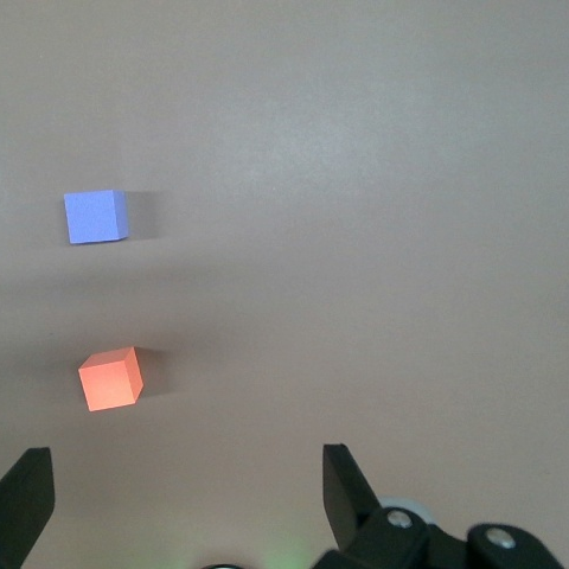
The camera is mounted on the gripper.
Question: If a grasp were aimed at the exact centre of this view, on which side of the gripper would the orange block at pixel 112,378 be, right or left?
A) left
B) right
Answer: A) left

Question: Viewing this photo on a small screen that starts at the top and scrolls down, which of the blue block at pixel 95,213 or the orange block at pixel 112,378 comes into view last?
A) the orange block
B) the blue block
Answer: A) the orange block

Question: If you push the orange block at pixel 112,378 sideways from its left side, as seen from the camera, does it move away from the gripper or toward the gripper?
A) away from the gripper
B) toward the gripper
Answer: B) toward the gripper

